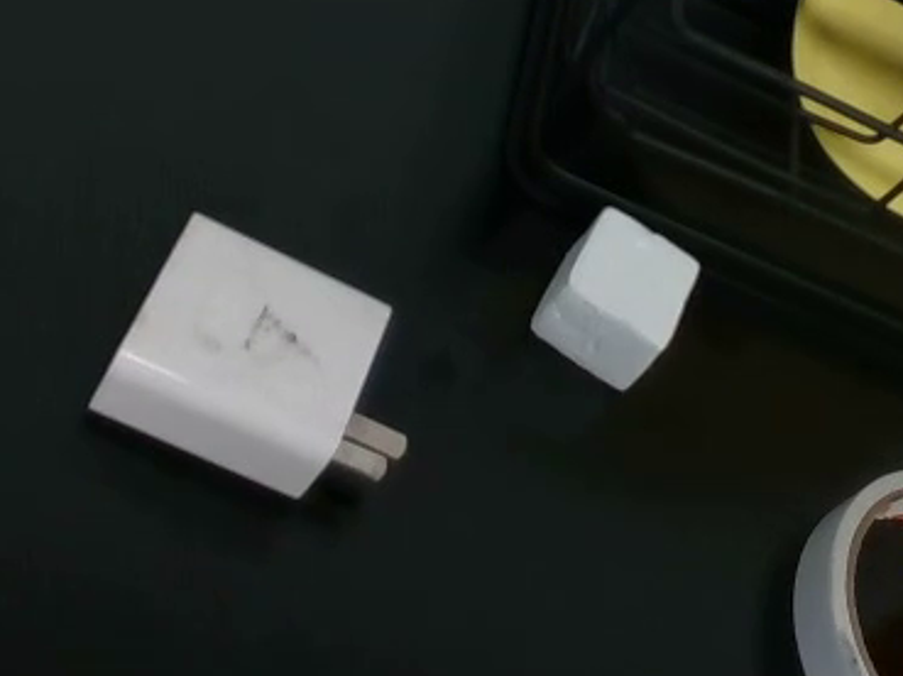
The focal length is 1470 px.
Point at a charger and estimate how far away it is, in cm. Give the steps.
Pixel: (241, 363)
Opposite edges: (141, 309), (405, 438)
Size in pixels = √((405 - 141)² + (438 - 309)²) = 294 px
True size ≈ 7.2 cm
Distance = focal length × true size / size in pixels = 1470 × 7.2 / 294 = 36.0 cm
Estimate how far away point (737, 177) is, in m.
0.47
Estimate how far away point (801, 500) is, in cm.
44.6
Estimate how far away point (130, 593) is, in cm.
33.4
